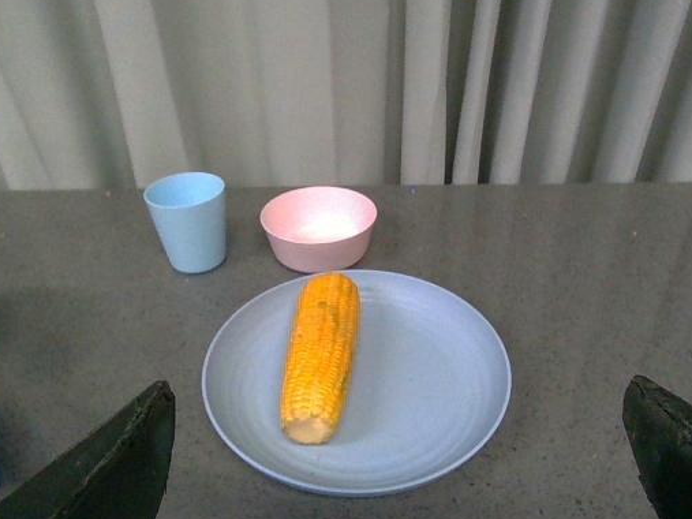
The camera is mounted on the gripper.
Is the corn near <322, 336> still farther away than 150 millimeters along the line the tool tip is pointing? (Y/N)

Y

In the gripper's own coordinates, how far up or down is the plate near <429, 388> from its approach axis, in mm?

It's 211 millimeters down in the gripper's frame.

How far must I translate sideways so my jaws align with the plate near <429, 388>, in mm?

Best guess: 49 millimeters to the right.

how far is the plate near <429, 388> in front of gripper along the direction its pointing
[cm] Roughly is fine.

It's 23 centimeters.

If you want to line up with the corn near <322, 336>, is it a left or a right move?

Left, judging by the image.

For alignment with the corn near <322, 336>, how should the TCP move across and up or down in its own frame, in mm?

Move 30 millimeters to the left and 169 millimeters down.

